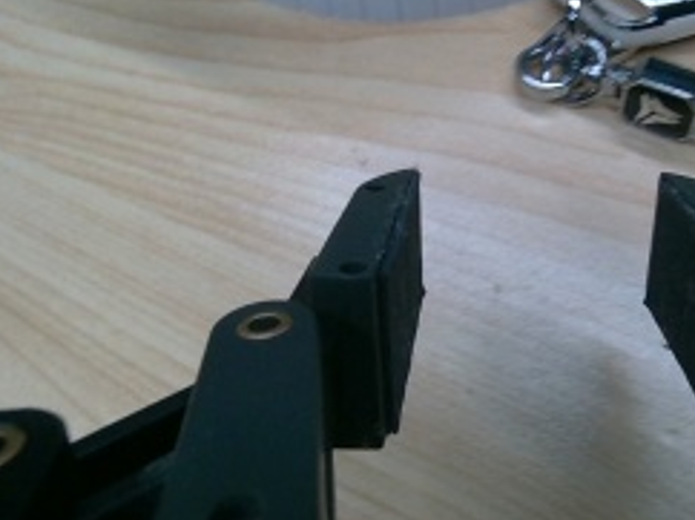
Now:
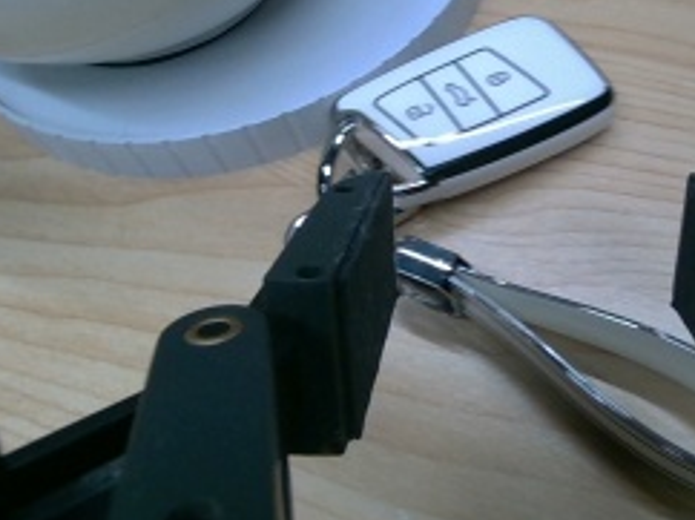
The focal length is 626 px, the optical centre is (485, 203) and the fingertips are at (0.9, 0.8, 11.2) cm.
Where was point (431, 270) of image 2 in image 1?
[676, 86]
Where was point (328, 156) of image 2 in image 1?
out of view
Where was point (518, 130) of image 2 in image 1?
out of view
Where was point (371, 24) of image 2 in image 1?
out of view
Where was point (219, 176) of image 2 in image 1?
[430, 21]
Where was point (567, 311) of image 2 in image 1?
out of view
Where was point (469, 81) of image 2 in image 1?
out of view
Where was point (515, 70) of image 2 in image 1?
out of view
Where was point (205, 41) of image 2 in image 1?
out of view
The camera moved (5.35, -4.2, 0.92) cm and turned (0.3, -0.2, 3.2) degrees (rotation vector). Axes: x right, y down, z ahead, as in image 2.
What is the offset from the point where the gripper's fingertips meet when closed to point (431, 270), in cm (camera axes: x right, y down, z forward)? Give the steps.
Match in image 1: (676, 86)
Lens distortion: small
With the camera's turn undone = (676, 86) rotated by (-0.3, 0.2, -3.2) degrees = (671, 79)
Shift in x = 671 - 431 = 240 px
Pixels from centre = 671 - 485 = 186 px
Depth = (focal length * move right - pixels from centre * move ahead) / shift = (626 * 5.35 - 186 * 0.92) / 240 = (3349.1 - 171.12) / 240 = 3177.98 / 240 = 13.2 cm
Right of the camera = (x - centre x) * depth / focal length = (431 - 485) * 13.2 / 626 = -1.1 cm
Down from the camera = (y - centre y) * depth / focal length = (270 - 203) * 13.2 / 626 = 1.4 cm
From the fingertips = (right, down, depth) - fingertips = (-1.1, 1.4, 13.2) - (0.9, 0.8, 11.2) = (-2.0, 0.6, 2.0) cm
If I closed now, would that point be between the fingertips? no
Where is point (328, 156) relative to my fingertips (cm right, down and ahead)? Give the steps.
Match in image 1: out of view, so can't triangulate
Depth by eye ~ 15.4 cm
Right of the camera = (x - centre x) * depth / focal length = (328 - 485) * 15.4 / 626 = -3.9 cm
Down from the camera = (y - centre y) * depth / focal length = (156 - 203) * 15.4 / 626 = -1.2 cm
From the fingertips = (right, down, depth) - fingertips = (-3.9, -1.2, 15.4) - (0.9, 0.8, 11.2) = (-4.8, -2.0, 4.2) cm
If I closed now, would that point be between the fingertips? no
